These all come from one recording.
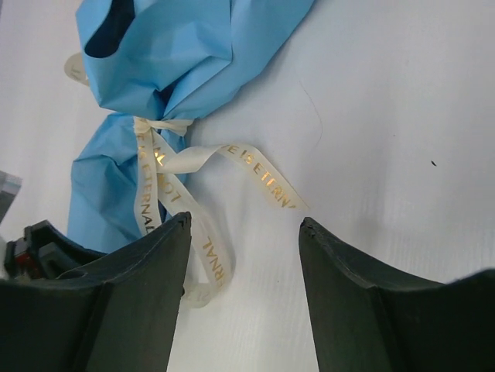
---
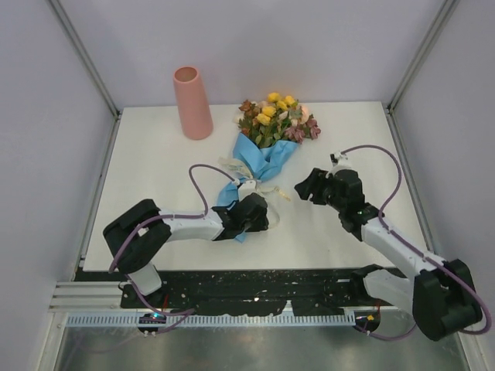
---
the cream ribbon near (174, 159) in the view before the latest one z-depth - 0.25 metres.
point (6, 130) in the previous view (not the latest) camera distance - 0.53 metres.
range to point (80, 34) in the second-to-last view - 0.24 metres.
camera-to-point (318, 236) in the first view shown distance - 0.11 metres.
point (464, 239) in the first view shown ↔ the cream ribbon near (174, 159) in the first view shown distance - 0.22 metres.
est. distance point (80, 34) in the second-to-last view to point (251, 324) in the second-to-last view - 0.27 metres.
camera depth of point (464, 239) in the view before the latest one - 0.19 metres.
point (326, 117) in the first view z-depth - 0.24 metres.
